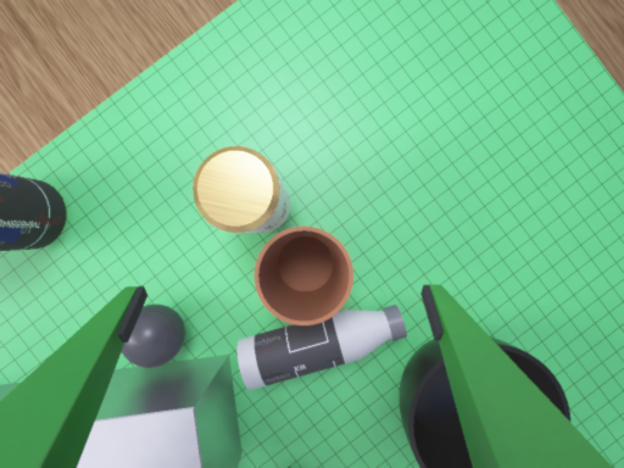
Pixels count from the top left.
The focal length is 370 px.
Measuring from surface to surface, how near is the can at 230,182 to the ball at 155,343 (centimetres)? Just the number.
9.6
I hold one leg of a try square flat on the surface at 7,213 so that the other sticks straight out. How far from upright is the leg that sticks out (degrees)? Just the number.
90
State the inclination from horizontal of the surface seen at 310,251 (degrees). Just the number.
0
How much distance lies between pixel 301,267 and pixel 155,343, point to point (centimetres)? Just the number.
14.0
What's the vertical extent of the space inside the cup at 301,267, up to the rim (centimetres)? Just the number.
9.8
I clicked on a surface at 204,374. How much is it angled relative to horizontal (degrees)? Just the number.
90
